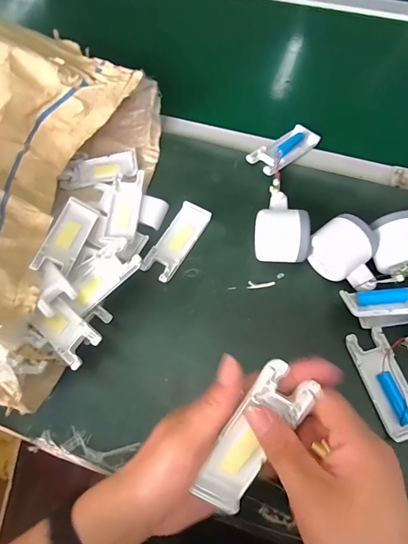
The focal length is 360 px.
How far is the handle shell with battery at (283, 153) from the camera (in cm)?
46.4
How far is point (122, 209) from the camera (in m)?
0.430
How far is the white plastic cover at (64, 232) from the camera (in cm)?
41.1
